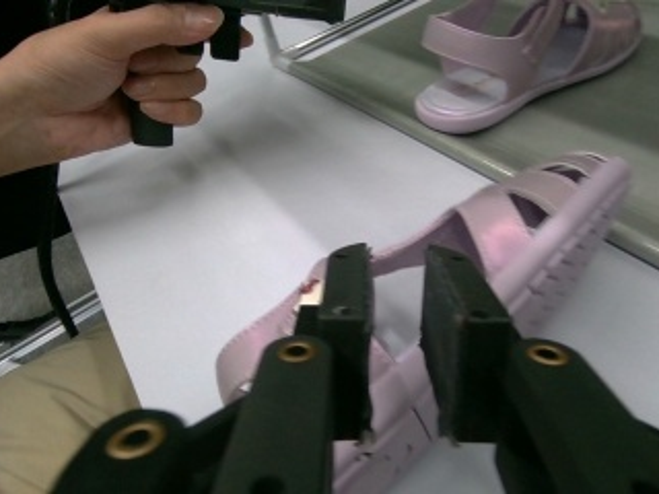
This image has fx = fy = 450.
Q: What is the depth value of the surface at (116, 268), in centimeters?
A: 28.1 centimeters.
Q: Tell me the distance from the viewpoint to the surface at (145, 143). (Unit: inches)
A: 11.8 inches.
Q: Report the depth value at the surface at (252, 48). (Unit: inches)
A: 18.7 inches.
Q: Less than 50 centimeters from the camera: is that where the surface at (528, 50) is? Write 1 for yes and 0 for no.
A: 1
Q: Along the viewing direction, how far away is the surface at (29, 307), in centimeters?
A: 129.5 centimeters.
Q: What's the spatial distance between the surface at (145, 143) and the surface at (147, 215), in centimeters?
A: 4.8 centimeters.
